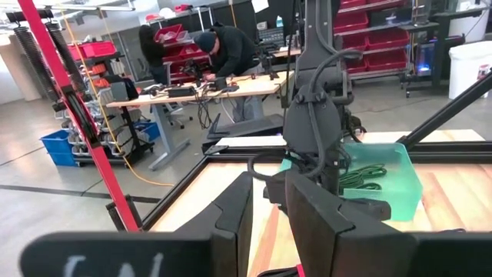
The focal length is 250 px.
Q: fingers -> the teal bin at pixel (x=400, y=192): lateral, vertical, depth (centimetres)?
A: Move 23.9 centimetres right, 16.2 centimetres down and 25.6 centimetres forward.
